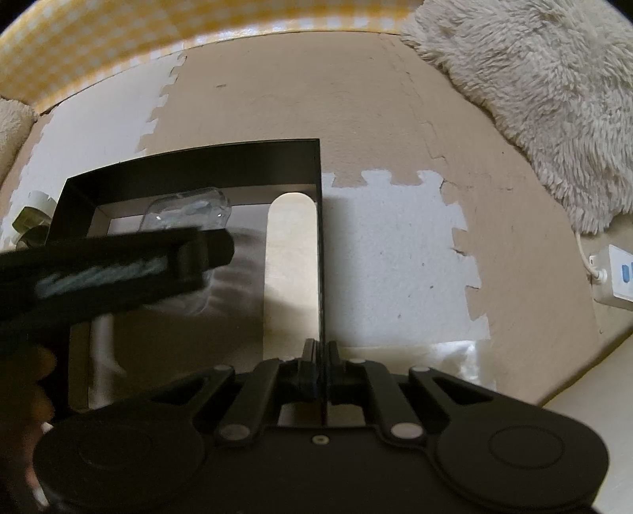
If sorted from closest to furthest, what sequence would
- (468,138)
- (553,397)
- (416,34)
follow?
(553,397)
(468,138)
(416,34)

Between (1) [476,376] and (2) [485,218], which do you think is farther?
(2) [485,218]

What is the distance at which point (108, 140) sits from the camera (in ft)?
0.833

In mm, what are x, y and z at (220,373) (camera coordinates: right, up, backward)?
(-32, -31, -84)

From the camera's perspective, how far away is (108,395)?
0.551ft

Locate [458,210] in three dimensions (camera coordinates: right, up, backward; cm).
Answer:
(11.0, 5.1, -21.9)

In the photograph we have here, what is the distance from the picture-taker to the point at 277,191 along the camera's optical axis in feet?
0.659

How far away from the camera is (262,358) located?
6.55 inches

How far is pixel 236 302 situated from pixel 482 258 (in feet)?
0.612

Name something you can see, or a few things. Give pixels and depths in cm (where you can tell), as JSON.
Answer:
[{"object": "white power strip", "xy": [617, 276]}, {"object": "case", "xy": [190, 211], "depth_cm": 20.5}, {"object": "black box", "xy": [197, 164], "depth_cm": 16.7}]

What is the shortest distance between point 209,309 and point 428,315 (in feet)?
0.496

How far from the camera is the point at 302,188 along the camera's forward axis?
0.200 meters

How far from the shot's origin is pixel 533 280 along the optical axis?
201mm

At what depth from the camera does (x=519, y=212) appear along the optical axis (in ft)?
0.722

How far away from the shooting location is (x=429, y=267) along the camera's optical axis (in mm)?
203

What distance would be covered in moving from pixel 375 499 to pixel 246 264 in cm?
17.8

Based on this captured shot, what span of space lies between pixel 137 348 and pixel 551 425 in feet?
0.767
